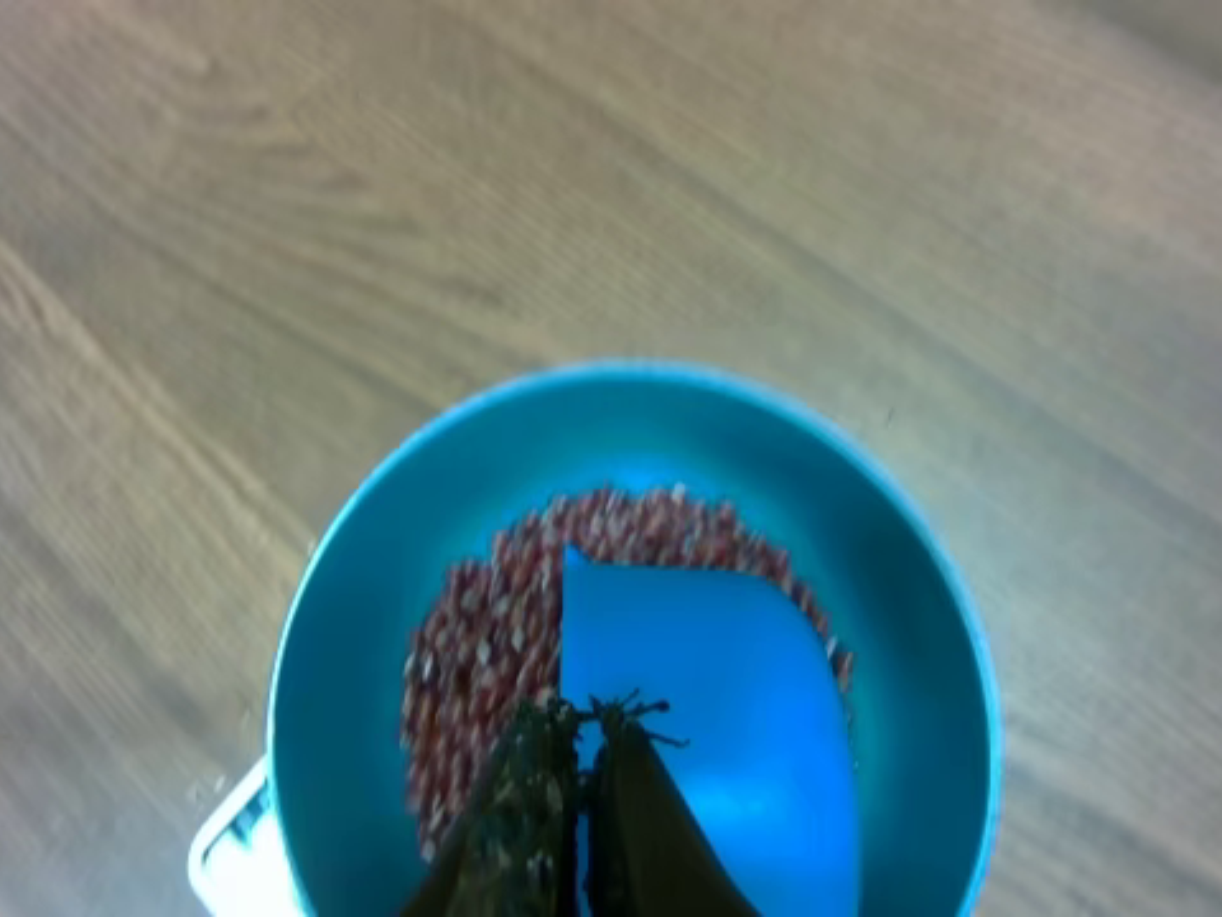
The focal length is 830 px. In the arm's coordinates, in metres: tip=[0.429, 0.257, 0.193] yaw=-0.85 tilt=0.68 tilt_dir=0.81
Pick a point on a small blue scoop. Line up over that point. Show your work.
Small blue scoop: at (696, 638)
Spot straight below the gripper: (638, 696)
Offset right in the image ~ 0.013 m
Offset up in the image ~ 0.015 m
Image right, in the arm's axes = (cos(yaw), sin(yaw)) = (cos(-0.85), sin(-0.85)) = (0.660, -0.751)
Image up, in the arm's axes = (-sin(yaw), cos(yaw)) = (0.751, 0.660)
Move = offset right * image right + offset up * image up = 0.013 * (0.660, -0.751) + 0.015 * (0.751, 0.660) = (0.020, 0.000) m
Target = tip + move = (0.429, 0.257) + (0.020, 0.000) = (0.449, 0.257) m
Distance to move = sqrt(0.020**2 + 0.000**2) = 0.02000 m
Already lined up (within 0.02 m)? 0.02000 >= 0.02, so no
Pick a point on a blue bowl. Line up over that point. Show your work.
Blue bowl: at (630, 424)
Spot straight below the gripper: (638, 696)
Offset right in the image ~ -0.001 m
Offset up in the image ~ 0.076 m
Image right, in the arm's axes = (cos(yaw), sin(yaw)) = (cos(-0.85), sin(-0.85)) = (0.660, -0.751)
Image up, in the arm's axes = (-sin(yaw), cos(yaw)) = (0.751, 0.660)
Move = offset right * image right + offset up * image up = -0.001 * (0.660, -0.751) + 0.076 * (0.751, 0.660) = (0.056, 0.051) m
Target = tip + move = (0.429, 0.257) + (0.056, 0.051) = (0.485, 0.308) m
Distance to move = sqrt(0.056**2 + 0.051**2) = 0.076 m
Already lined up (within 0.02 m)? 0.076 >= 0.02, so no
